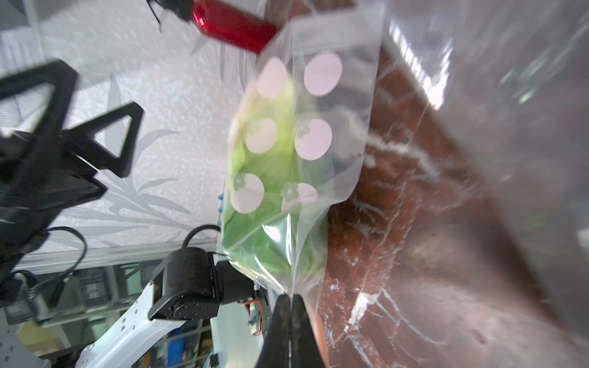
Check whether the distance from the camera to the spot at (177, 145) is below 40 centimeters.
No
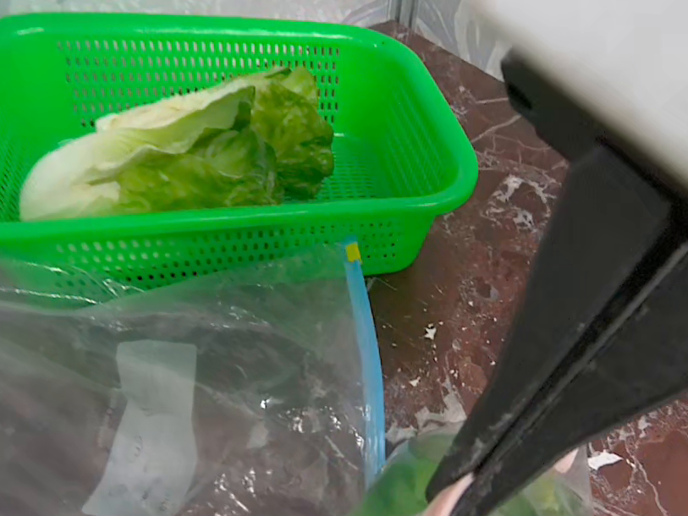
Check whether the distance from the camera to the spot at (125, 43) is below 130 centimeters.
Yes
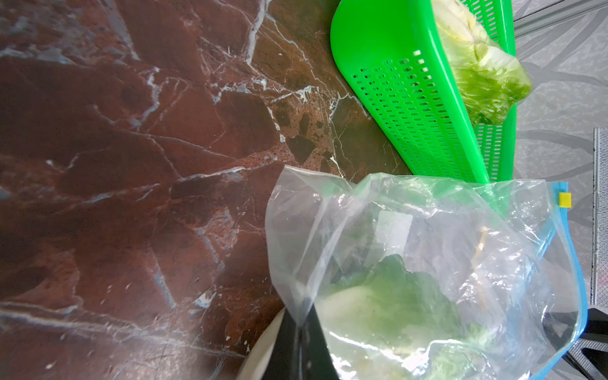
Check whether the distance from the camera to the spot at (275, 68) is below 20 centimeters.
Yes
